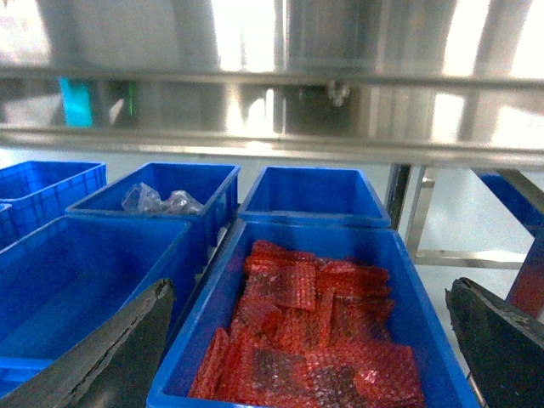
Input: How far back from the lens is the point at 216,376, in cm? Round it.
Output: Approximately 47 centimetres.
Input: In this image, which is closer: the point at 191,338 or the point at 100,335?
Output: The point at 100,335.
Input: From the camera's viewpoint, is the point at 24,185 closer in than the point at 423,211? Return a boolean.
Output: False
